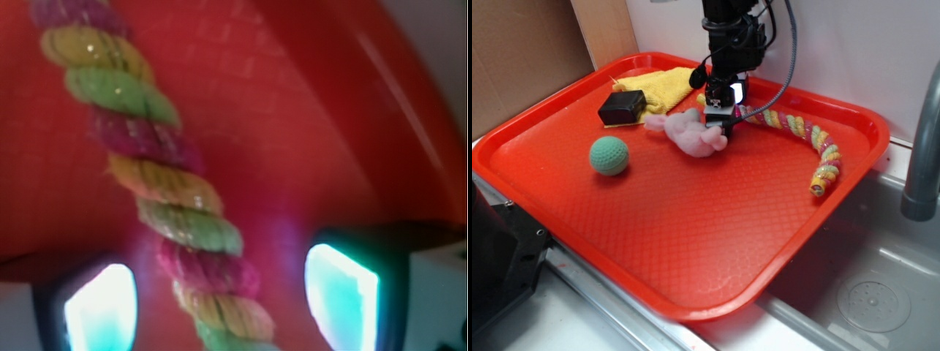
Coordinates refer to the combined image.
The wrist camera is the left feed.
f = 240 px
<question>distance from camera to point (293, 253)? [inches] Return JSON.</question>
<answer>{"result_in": 2.6}</answer>
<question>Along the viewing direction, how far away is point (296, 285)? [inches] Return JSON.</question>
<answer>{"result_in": 2.6}</answer>
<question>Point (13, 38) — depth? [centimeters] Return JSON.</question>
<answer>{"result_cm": 6.3}</answer>
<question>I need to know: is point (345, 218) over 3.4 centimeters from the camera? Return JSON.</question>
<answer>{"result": true}</answer>
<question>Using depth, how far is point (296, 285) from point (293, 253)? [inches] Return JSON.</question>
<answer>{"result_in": 0.4}</answer>
